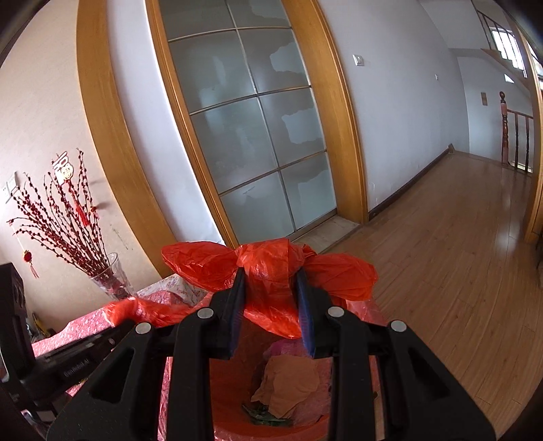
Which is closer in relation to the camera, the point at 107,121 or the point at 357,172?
the point at 107,121

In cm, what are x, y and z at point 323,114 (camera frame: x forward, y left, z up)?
(131.1, -37.3, 75.2)

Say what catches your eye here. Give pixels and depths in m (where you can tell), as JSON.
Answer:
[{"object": "tan crumpled paper", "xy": [288, 383], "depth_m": 0.286}, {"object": "stair railing", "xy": [516, 136]}, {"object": "frosted glass sliding door", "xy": [251, 129]}]

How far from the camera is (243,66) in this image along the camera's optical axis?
1030 millimetres

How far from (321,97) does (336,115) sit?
172 millimetres

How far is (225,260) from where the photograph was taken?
12.8cm

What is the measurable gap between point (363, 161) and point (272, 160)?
625 millimetres

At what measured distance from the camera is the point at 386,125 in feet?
4.438

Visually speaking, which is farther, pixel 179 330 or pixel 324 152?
pixel 324 152

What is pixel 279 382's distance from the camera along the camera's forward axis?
0.955 feet

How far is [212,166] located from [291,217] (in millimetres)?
688

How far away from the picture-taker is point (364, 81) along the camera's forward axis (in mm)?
1128

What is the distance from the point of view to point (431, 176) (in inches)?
73.33

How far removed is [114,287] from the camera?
1.668ft

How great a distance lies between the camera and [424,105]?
62.98 inches

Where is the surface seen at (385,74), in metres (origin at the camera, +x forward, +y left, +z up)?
(1.202, -0.925, 1.184)

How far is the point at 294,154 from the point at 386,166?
0.771 meters
